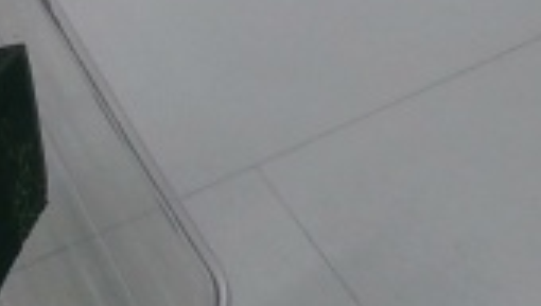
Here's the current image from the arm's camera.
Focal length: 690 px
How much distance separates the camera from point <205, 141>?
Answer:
0.213m
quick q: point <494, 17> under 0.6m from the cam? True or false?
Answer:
true
